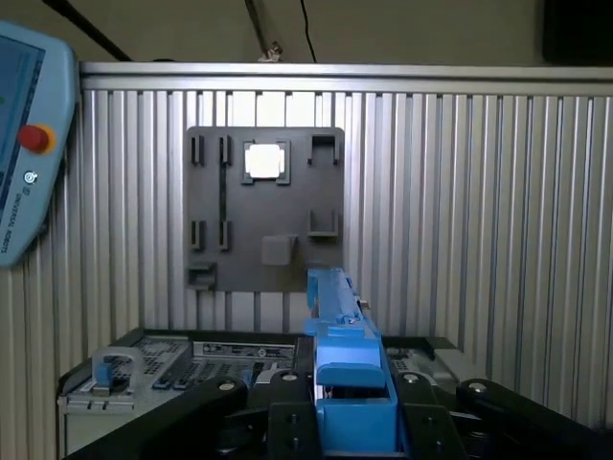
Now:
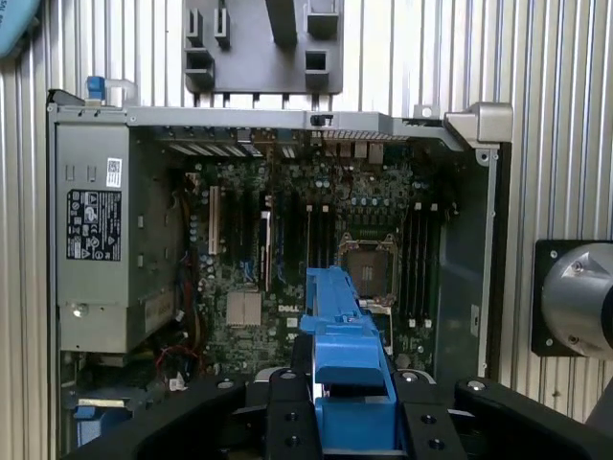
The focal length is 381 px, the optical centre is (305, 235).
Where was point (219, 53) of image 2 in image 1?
[220, 255]
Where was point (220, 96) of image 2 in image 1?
[222, 295]
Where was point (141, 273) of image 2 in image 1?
out of view
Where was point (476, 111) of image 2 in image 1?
hidden
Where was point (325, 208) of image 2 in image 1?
hidden
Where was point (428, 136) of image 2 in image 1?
hidden
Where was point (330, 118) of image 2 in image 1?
hidden
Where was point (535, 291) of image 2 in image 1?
out of view
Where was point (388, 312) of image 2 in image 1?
out of view
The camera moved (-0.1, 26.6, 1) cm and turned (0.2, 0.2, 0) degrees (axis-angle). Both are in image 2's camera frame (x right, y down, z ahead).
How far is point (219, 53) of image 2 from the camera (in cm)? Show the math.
Match in image 1: (220, 255)
Lens distortion: small
Corrected for the turn = (220, 255) rotated by (-0.2, -0.2, 0) degrees = (219, 256)
Disparity in y = 256 - 53 = 203 px
Pixels from centre = 256 - 235 = 21 px
Depth = (focal length · move down - pixels from centre · move ahead) / disparity = (381 · 26.6 - 21 · 1) / 203 = (10134.6 - 21) / 203 = 10113.6 / 203 = 49.8 cm
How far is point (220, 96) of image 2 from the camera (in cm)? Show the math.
Match in image 1: (222, 295)
Lens distortion: small
Corrected for the turn = (222, 295) rotated by (-0.2, -0.2, 0) degrees = (221, 296)
Disparity in y = 296 - 96 = 200 px
Pixels from centre = 296 - 235 = 61 px
Depth = (focal length · move down - pixels from centre · move ahead) / disparity = (381 · 26.6 - 61 · 1) / 200 = (10134.6 - 61) / 200 = 10073.6 / 200 = 50.4 cm
